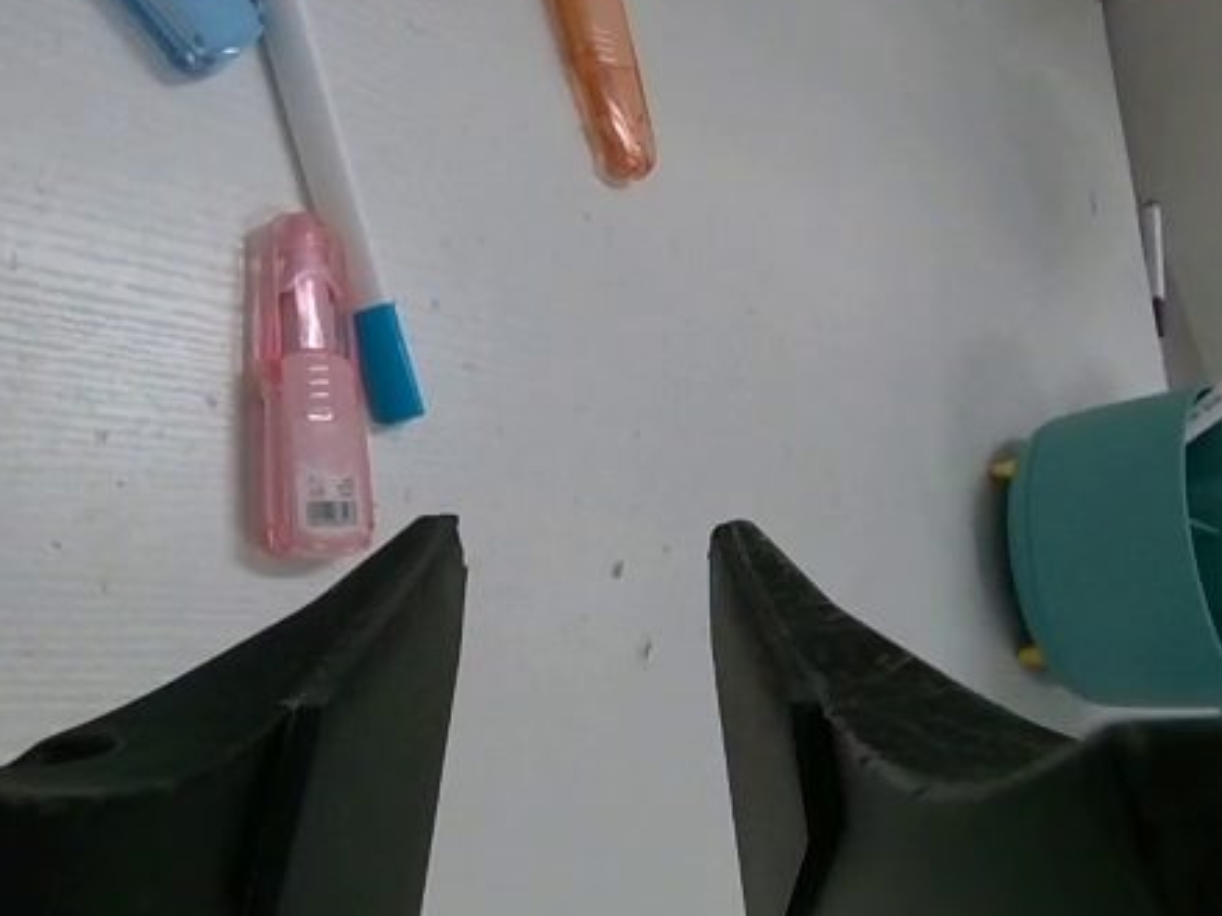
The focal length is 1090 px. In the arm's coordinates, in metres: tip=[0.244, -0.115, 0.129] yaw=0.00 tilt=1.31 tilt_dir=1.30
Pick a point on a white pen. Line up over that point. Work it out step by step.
White pen: pixel (385, 363)
Spot straight below the gripper: (179, 623)
Offset right in the image: about 0.041 m
Offset up in the image: about 0.068 m
Image right, in the arm's axes = (cos(yaw), sin(yaw)) = (cos(0.00), sin(0.00)) = (1.000, 0.000)
Image up, in the arm's axes = (-sin(yaw), cos(yaw)) = (0.000, 1.000)
Move = offset right * image right + offset up * image up = 0.041 * (1.000, 0.000) + 0.068 * (0.000, 1.000) = (0.041, 0.068) m
Target = tip + move = (0.244, -0.115) + (0.041, 0.068) = (0.285, -0.047) m
Distance to move = sqrt(0.041^2 + 0.068^2) = 0.079 m
Already lined up (within 0.02 m)? 0.079 >= 0.02, so no
